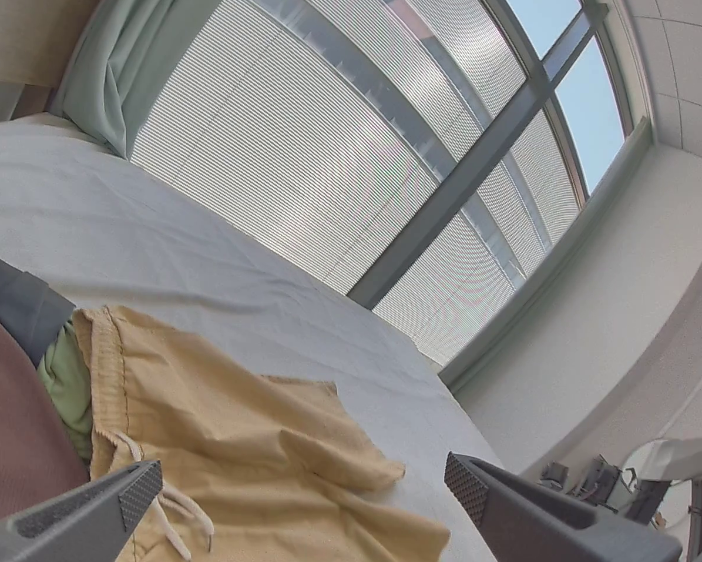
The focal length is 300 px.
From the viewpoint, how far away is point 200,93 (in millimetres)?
893

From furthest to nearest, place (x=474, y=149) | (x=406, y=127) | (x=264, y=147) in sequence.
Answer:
(x=474, y=149) > (x=406, y=127) > (x=264, y=147)

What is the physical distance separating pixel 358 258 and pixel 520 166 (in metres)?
1.101

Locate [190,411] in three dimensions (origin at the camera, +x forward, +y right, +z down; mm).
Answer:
(227, -138, 113)

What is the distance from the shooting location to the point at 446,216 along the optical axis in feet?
5.005

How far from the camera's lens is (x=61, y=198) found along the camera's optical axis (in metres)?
0.391

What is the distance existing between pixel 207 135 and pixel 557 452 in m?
2.531

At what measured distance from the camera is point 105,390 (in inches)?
7.32

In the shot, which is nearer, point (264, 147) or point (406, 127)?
point (264, 147)

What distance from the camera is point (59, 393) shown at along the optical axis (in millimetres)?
165

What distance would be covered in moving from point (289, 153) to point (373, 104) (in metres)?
0.427

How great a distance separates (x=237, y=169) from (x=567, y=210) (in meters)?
2.205

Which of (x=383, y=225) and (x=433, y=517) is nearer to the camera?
(x=433, y=517)

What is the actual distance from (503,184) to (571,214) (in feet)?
2.913

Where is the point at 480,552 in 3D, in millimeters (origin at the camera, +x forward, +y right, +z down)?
(439, 275, 505)

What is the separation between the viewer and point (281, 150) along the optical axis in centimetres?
113.2

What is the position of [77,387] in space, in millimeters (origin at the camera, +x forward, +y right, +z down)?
(179, -223, 85)

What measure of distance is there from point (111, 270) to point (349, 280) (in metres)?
1.297

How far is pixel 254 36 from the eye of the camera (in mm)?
881

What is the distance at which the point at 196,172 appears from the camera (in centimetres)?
102.3

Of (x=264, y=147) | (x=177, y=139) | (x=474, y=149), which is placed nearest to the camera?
(x=177, y=139)

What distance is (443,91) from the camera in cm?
133.7

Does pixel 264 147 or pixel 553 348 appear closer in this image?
pixel 264 147
